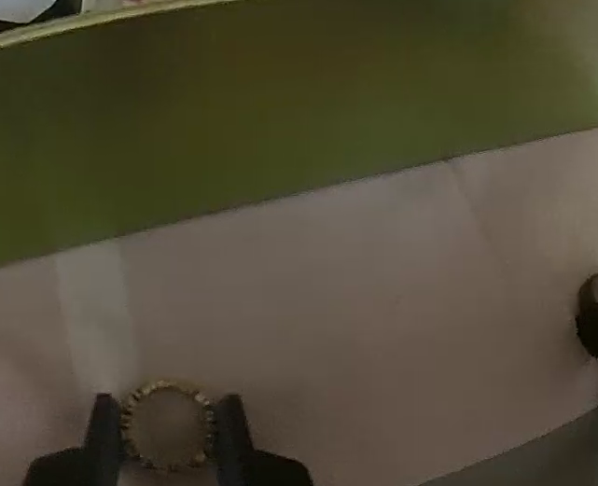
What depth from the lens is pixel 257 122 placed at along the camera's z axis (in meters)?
0.115

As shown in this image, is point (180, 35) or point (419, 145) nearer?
point (180, 35)

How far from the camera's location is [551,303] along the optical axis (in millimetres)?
158

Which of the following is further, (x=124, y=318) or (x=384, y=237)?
(x=384, y=237)

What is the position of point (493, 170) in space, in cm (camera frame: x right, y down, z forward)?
(6.2, -2.3, 17.4)

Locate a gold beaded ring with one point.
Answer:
(170, 425)

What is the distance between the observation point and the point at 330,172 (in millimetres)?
149

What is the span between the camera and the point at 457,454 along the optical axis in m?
0.133

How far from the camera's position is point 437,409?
13.7cm

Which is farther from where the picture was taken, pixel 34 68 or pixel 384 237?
pixel 384 237

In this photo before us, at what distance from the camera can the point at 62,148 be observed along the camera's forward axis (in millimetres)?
97

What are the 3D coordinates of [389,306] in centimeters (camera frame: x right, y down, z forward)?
(2.3, 1.6, 14.6)

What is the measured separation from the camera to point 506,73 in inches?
5.27

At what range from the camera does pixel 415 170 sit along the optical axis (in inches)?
6.54

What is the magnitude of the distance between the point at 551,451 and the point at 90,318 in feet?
0.413

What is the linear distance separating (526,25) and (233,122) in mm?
71

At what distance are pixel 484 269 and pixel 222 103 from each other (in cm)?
9.1

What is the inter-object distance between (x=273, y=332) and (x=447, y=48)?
7.6 centimetres
